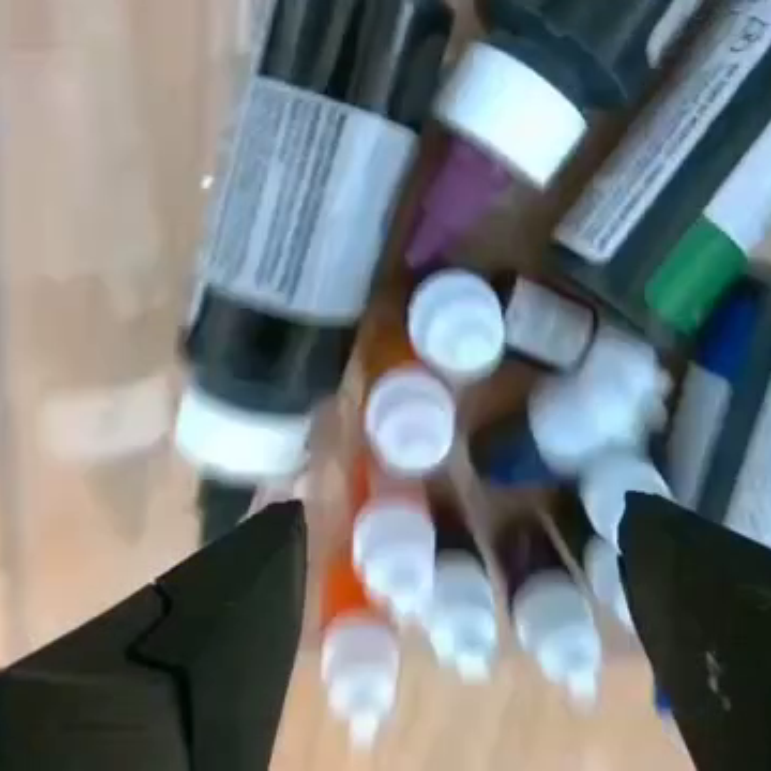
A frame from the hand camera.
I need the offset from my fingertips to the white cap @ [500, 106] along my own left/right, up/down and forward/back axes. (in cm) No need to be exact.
1 to the right, 6 up, 3 forward

